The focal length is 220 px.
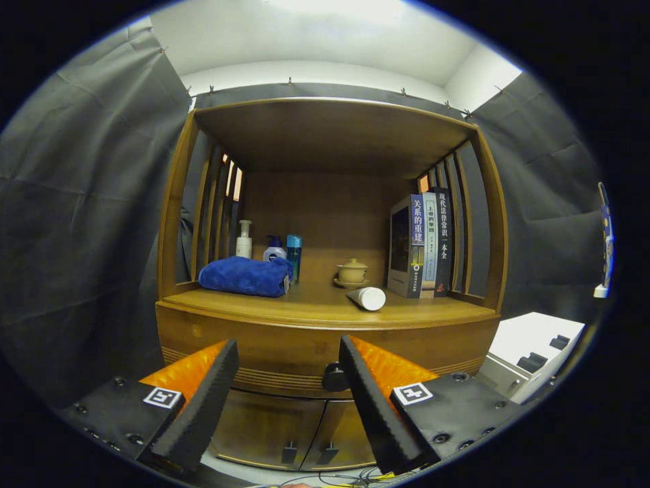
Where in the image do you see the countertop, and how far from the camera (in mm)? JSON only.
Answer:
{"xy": [318, 309], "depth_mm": 323}

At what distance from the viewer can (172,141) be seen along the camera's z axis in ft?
2.261

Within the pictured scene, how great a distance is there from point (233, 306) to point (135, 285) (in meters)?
0.562

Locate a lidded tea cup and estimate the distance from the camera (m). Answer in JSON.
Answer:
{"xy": [352, 272], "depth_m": 0.539}

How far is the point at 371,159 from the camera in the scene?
21.53 inches

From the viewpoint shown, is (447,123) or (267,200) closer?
(447,123)

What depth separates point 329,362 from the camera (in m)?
0.240

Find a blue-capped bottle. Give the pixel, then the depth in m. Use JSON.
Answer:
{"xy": [275, 249], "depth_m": 0.574}

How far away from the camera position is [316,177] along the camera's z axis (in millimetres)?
654

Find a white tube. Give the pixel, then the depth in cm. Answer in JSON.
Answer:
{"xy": [367, 297], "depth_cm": 31.4}

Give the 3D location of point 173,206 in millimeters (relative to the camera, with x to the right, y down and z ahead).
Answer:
(-229, -70, 280)

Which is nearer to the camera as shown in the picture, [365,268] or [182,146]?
[182,146]

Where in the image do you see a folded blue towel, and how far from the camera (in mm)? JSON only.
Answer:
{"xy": [246, 276], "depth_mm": 371}

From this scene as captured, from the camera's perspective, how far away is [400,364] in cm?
10.0

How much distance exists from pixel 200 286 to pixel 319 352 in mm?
274

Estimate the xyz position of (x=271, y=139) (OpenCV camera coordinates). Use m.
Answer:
(-0.109, -0.269, 0.436)

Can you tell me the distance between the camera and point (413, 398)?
0.061 metres

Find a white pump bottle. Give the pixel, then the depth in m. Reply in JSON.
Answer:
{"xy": [244, 238], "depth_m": 0.576}

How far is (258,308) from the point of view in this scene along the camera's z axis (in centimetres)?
29.1

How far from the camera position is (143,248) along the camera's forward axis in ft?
1.913

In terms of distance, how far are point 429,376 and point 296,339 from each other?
18.8cm

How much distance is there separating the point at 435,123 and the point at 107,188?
86.6 cm

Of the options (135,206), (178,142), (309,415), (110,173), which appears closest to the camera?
(309,415)
